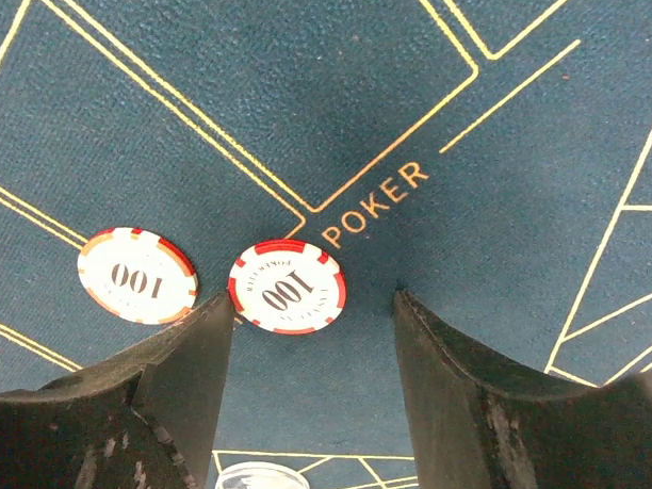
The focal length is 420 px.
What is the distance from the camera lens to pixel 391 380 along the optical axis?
17.1cm

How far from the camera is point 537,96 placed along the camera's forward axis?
4.19 inches

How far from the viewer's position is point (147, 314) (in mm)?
153

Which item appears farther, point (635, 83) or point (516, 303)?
point (516, 303)

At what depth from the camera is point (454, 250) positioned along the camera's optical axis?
13.4cm

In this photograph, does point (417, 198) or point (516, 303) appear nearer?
point (417, 198)

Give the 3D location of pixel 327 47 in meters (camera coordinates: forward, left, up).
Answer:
(0.103, 0.000, 0.049)

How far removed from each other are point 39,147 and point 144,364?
0.079 meters

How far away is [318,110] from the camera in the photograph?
112 mm

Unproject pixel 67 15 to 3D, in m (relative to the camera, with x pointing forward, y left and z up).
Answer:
(0.101, 0.063, 0.056)

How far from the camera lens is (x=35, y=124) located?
117mm

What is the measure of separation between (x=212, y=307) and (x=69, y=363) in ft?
0.306

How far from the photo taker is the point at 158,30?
102 millimetres

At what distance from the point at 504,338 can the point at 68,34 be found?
16.6cm

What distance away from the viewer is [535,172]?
0.388 ft

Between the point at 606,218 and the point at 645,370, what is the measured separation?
3.12 inches

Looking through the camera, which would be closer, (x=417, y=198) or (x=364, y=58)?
(x=364, y=58)

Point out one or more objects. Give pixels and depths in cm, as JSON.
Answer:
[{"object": "mat", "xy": [307, 95], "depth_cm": 10.9}]
